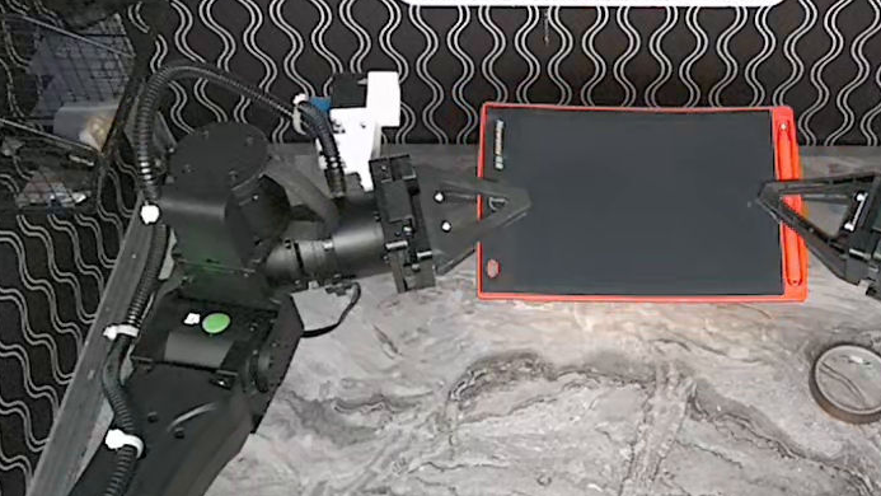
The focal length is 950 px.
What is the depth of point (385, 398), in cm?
100.1
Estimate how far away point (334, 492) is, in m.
0.936
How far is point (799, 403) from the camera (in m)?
0.999
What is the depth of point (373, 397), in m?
1.001
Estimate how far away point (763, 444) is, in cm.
97.1
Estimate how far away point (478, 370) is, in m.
1.022
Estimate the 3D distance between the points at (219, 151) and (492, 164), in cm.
18.5
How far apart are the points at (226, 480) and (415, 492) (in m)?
0.191
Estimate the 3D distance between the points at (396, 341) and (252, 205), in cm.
51.6
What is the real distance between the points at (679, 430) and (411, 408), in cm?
28.1
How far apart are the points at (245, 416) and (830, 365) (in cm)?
68.1
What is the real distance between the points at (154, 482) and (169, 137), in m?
0.863
